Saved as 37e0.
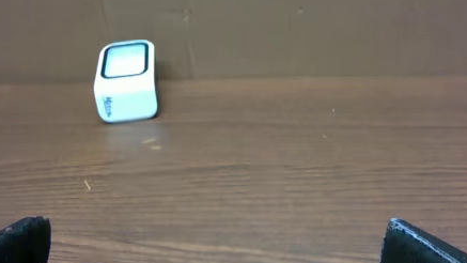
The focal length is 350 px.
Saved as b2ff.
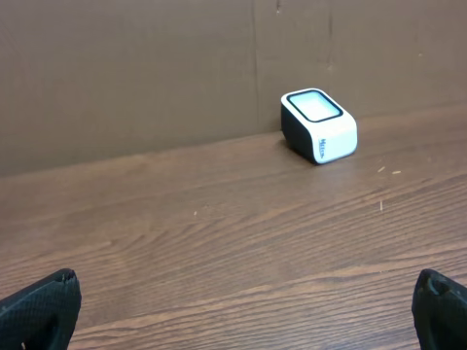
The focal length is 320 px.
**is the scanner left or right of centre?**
Right

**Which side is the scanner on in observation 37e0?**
Left

